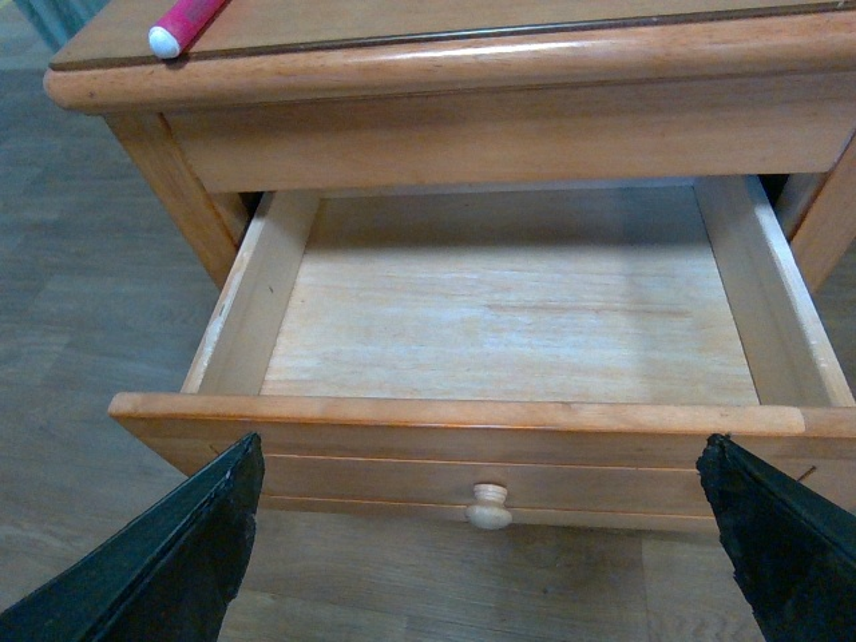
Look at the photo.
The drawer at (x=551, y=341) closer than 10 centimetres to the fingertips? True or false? false
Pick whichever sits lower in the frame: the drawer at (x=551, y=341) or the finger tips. the finger tips
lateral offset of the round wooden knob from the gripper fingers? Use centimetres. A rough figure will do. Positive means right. 2
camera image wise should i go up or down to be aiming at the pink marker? up
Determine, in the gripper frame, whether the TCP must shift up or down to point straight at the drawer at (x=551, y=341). down
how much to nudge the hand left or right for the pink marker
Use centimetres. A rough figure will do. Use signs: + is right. -14
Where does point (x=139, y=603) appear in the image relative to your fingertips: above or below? below
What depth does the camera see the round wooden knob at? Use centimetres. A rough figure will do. 27
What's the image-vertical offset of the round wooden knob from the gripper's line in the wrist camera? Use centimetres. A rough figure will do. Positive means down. 15
